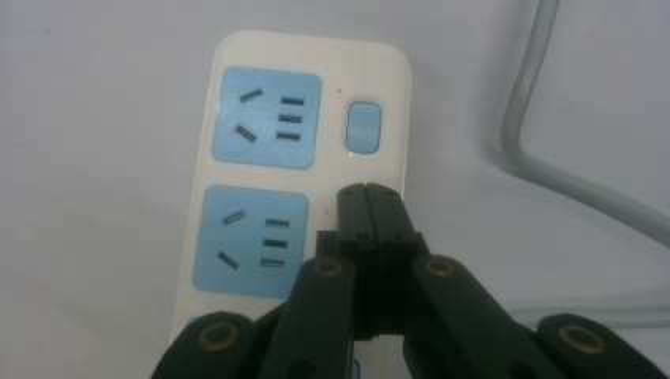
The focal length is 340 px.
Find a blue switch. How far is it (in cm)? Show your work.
Pixel: (364, 128)
Edge pixels: (361, 153), (365, 101)
Span in pixels = √((365 − 361)² + (153 − 101)²) = 52 px
Actual span ≈ 1.8 cm
Depth = focal length × actual span / span in pixels = 340 × 1.8 / 52 = 11.8 cm
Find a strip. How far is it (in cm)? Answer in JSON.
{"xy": [307, 166], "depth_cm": 11.5}
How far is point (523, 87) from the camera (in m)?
0.146
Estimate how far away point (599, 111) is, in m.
0.149
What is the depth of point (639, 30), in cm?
15.5
